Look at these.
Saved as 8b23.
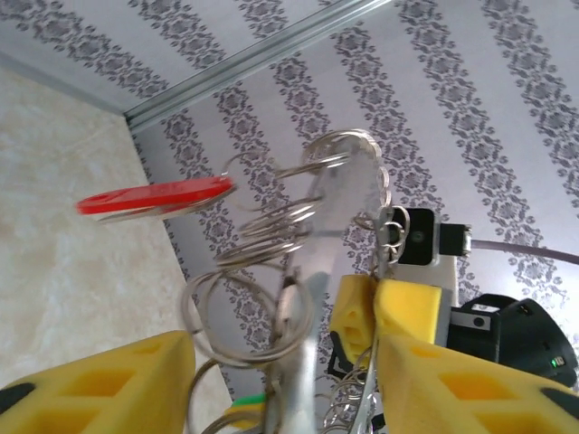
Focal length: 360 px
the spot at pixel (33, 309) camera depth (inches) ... 14.6
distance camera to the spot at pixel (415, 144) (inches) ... 26.9
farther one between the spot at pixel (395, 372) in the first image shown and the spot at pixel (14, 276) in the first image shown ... spot at pixel (14, 276) in the first image shown
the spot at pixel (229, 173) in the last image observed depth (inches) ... 29.8
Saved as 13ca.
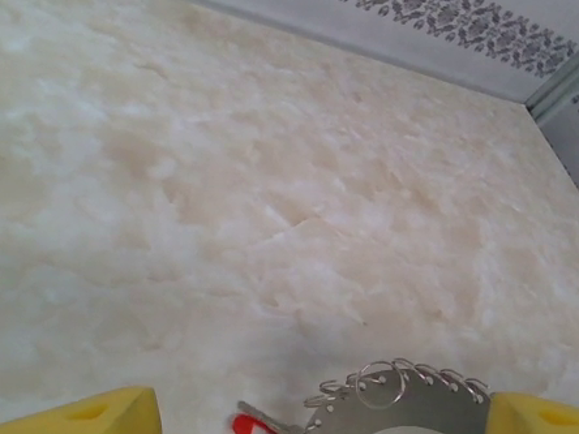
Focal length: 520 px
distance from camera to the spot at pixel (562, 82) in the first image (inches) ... 24.8
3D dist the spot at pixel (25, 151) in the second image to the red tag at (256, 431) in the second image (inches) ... 8.8
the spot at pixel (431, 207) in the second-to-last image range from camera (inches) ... 26.7
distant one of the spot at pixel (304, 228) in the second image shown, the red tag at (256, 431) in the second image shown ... spot at pixel (304, 228) in the second image shown
